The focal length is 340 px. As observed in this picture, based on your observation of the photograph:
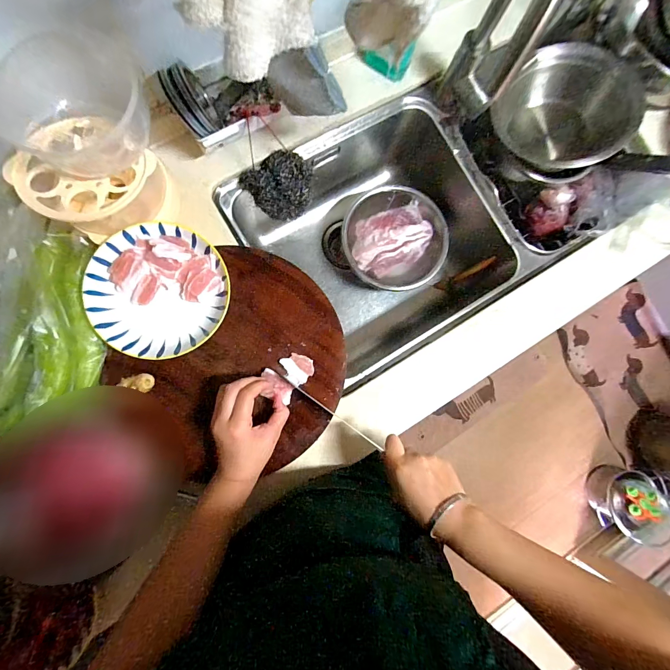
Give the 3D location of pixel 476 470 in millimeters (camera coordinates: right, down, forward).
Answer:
(577, 553, 1401)

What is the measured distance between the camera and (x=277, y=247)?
2.411 feet

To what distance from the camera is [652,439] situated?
126.6 cm

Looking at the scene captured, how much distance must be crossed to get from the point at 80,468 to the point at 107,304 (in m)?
0.208

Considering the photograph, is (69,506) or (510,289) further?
(510,289)

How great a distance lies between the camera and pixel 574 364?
1384 mm

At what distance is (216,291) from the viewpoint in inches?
18.11

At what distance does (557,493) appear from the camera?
4.404 ft

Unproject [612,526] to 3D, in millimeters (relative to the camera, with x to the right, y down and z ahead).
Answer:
(968, 668, 1197)

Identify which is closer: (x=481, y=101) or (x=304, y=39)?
(x=304, y=39)

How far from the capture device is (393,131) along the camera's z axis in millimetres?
682

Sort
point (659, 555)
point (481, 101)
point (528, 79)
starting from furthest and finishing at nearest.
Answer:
1. point (659, 555)
2. point (528, 79)
3. point (481, 101)

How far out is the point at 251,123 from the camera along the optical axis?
49.7cm

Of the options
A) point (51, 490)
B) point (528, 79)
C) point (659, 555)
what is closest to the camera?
point (51, 490)

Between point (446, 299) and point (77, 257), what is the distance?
2.081 feet

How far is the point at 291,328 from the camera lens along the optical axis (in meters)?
0.488

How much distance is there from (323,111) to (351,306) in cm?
37.4

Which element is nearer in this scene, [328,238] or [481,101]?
[481,101]

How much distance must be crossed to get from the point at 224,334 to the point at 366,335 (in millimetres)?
346

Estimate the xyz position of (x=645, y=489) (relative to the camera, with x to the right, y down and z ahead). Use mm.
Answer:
(1077, 535, 1191)

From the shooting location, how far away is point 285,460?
46.3cm

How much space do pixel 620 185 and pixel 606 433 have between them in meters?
1.131

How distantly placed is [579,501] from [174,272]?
5.281 feet
